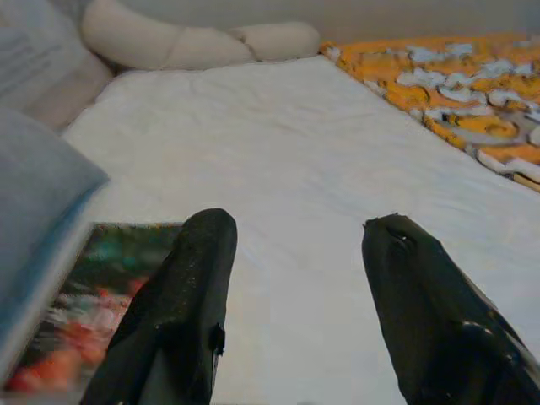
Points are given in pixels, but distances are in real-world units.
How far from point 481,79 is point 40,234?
3.313 ft

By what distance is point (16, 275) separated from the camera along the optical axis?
1.037 feet

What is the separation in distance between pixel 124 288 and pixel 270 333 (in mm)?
155

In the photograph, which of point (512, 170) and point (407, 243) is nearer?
point (407, 243)

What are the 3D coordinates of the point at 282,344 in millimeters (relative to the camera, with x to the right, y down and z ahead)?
(8, 125, 307)

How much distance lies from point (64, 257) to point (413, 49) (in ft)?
3.995

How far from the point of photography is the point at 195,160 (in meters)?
0.587

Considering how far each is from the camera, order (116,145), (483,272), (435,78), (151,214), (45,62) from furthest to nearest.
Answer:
1. (435,78)
2. (45,62)
3. (116,145)
4. (151,214)
5. (483,272)

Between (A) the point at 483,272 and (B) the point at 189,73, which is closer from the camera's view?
(A) the point at 483,272

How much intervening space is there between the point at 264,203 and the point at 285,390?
0.254 metres

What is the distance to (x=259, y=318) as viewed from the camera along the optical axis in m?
0.329

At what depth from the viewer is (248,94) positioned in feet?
2.800

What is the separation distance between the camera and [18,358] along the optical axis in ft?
0.969

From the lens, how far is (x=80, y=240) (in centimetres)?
41.5

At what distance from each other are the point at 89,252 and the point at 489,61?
1.180 meters

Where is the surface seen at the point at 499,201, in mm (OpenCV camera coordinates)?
(313, -4, 474)

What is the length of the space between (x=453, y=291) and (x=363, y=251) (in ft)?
0.137

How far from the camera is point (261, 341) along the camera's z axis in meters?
0.310

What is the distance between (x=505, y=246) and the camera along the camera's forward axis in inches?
15.86

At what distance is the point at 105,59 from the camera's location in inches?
39.84

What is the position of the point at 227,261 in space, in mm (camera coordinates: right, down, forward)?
(-11, 15, 87)

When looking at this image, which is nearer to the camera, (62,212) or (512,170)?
(62,212)

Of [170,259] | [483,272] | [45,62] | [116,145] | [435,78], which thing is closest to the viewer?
[170,259]
